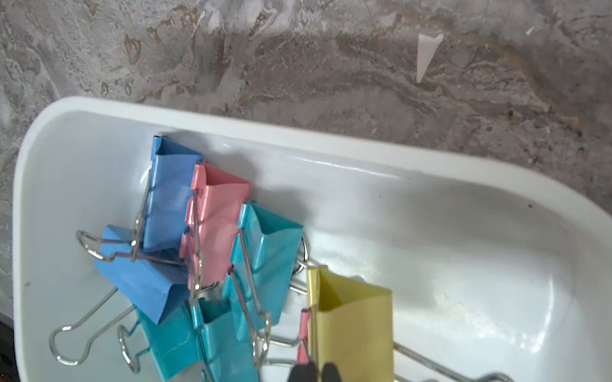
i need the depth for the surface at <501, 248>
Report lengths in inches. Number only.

6.0

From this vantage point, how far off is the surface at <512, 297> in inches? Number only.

6.1

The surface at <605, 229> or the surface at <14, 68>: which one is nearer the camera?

surface at <605, 229>

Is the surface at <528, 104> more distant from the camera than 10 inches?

No

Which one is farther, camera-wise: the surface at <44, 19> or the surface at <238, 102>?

surface at <44, 19>

